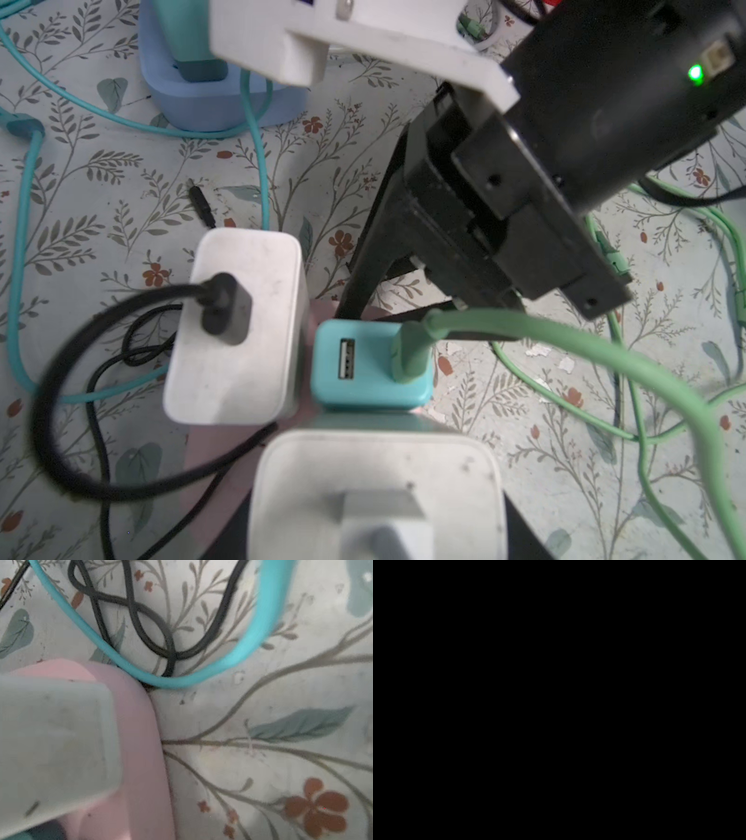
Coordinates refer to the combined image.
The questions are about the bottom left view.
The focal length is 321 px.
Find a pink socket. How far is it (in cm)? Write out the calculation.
Location: (133, 797)
Edges: (60, 822), (171, 799)
Size in the image = √((171 − 60)² + (822 − 799)²) = 113 px
Physical size ≈ 3.6 cm
Distance from the camera = focal length × physical size / size in the image = 321 × 3.6 / 113 = 10.2 cm
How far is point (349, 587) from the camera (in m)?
0.091
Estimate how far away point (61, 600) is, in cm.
13.8
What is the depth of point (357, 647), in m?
0.089
